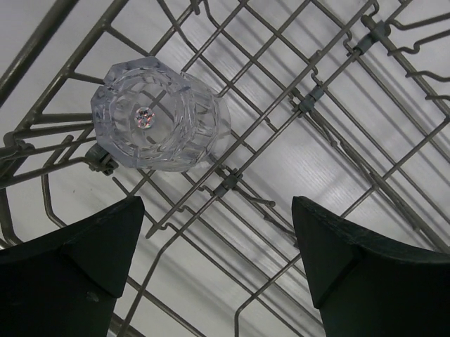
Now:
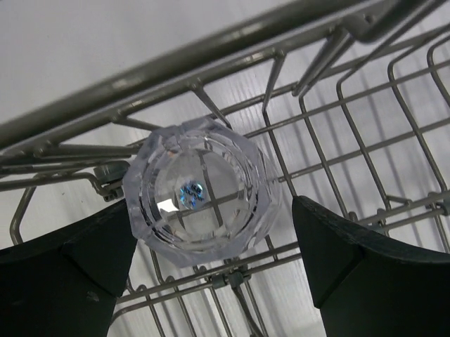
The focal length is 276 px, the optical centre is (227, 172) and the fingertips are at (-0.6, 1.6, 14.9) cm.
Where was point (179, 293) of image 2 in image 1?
[197, 215]
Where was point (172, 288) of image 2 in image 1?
[189, 212]
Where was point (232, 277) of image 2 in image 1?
[229, 182]
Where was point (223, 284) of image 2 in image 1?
[225, 191]
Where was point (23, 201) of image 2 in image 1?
[44, 187]
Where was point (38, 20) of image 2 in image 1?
out of view
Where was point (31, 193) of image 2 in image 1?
[46, 180]
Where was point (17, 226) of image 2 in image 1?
[51, 209]
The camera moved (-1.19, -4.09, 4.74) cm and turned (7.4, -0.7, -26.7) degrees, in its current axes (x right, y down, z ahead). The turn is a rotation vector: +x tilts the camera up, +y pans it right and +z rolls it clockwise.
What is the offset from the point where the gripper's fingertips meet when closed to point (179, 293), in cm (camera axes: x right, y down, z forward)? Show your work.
Same point in image 1: (197, 215)
Lens distortion: small
Corrected for the turn = (197, 215) rotated by (-7.4, 0.7, 26.7) degrees = (175, 233)
Parallax in y = 233 - 293 = -60 px
Pixels from centre = 233 - 172 = 61 px
Depth = (focal length × move down - pixels from centre × move ahead) / parallax = (276 × (-4.09) - 61 × 4.74) / (-60) = (-1128.84 - 289.14) / (-60) = -1417.98 / (-60) = 23.6 cm
Right of the camera = (x - centre x) × depth / focal length = (179 - 227) × 23.6 / 276 = -4.1 cm
Down from the camera = (y - centre y) × depth / focal length = (293 - 172) × 23.6 / 276 = 10.3 cm
Offset = (right, down, depth) - fingertips = (-4.1, 10.3, 23.6) - (-0.6, 1.6, 14.9) = (-3.5, 8.7, 8.7) cm
Is that point where the fingertips would close? no
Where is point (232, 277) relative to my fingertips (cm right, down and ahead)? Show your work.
Same point in image 1: (229, 182)
Lens distortion: small
Corrected for the turn = (229, 182) rotated by (-7.4, 0.7, 26.7) degrees = (219, 217)
Parallax in y = 217 - 277 = -60 px
Pixels from centre = 217 - 172 = 45 px
Depth = (focal length × move down - pixels from centre × move ahead) / parallax = (276 × (-4.09) - 45 × 4.74) / (-60) = (-1128.84 - 213.3) / (-60) = -1342.14 / (-60) = 22.4 cm
Right of the camera = (x - centre x) × depth / focal length = (232 - 227) × 22.4 / 276 = 0.4 cm
Down from the camera = (y - centre y) × depth / focal length = (277 - 172) × 22.4 / 276 = 8.5 cm
Offset = (right, down, depth) - fingertips = (0.4, 8.5, 22.4) - (-0.6, 1.6, 14.9) = (1.0, 6.9, 7.5) cm
Is that point where the fingertips would close? no
